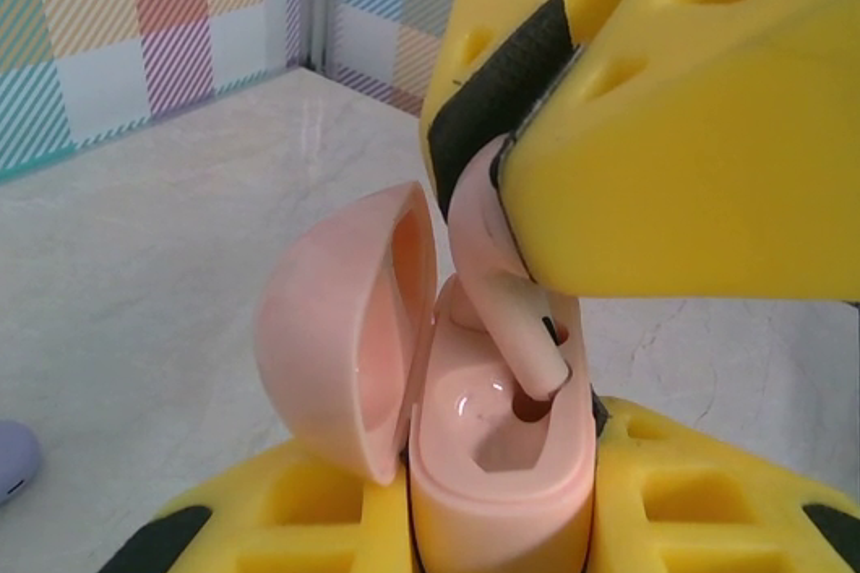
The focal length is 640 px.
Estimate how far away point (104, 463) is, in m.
0.361
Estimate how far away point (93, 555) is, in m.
0.322
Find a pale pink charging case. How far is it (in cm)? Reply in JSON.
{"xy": [406, 390], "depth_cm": 7.3}
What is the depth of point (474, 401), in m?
0.072
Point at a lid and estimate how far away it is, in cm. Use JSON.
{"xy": [344, 320], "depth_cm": 6.0}
